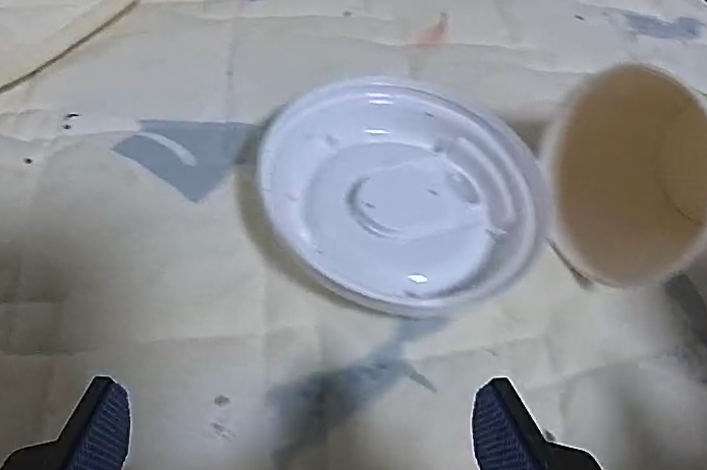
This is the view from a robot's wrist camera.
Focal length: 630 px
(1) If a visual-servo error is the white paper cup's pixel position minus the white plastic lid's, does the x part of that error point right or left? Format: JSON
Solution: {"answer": "right"}
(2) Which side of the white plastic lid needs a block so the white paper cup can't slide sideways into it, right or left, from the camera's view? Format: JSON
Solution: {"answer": "right"}
